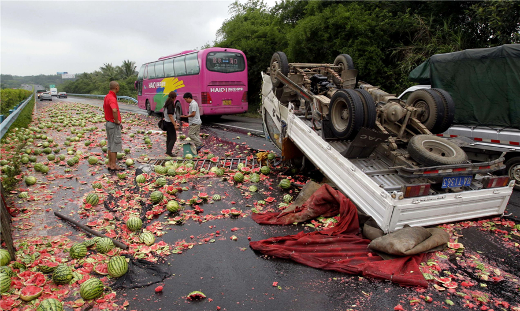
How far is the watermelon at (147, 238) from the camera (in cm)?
488.7
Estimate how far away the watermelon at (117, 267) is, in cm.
400.4
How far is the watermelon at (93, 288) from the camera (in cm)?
360.4
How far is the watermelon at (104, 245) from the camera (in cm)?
452.0
